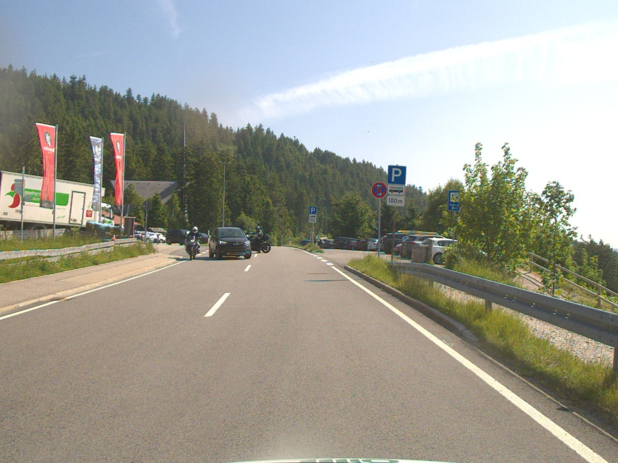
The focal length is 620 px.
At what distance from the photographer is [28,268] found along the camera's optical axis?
689 inches

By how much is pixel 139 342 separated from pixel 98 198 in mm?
34205

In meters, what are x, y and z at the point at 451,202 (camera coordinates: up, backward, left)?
(1.26, -28.76, -6.58)

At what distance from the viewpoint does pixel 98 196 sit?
35824mm

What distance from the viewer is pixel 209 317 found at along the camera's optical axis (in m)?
10.8

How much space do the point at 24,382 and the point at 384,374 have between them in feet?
11.9

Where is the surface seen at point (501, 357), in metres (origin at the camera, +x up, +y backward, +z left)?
(-1.47, -7.62, -2.36)

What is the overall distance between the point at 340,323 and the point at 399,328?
1.01 meters

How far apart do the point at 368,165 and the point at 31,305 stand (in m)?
13.7

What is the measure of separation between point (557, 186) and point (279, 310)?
11426 mm

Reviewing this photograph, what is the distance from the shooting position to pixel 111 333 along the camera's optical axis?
926 cm

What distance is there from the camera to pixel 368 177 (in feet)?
75.2

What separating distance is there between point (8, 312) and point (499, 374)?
352 inches

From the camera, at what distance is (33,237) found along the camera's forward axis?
30901 millimetres

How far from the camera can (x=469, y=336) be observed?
9.10m

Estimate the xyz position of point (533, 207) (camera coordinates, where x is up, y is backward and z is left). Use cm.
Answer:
(83, -2251, -814)

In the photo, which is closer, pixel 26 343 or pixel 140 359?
pixel 140 359

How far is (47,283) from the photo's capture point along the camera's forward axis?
16.5 m

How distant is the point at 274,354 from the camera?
764 centimetres

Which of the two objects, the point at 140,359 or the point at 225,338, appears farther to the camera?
the point at 225,338

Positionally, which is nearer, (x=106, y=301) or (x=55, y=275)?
(x=106, y=301)

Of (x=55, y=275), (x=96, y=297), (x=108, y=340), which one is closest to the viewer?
(x=108, y=340)

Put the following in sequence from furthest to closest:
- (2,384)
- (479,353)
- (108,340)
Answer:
(108,340) → (479,353) → (2,384)
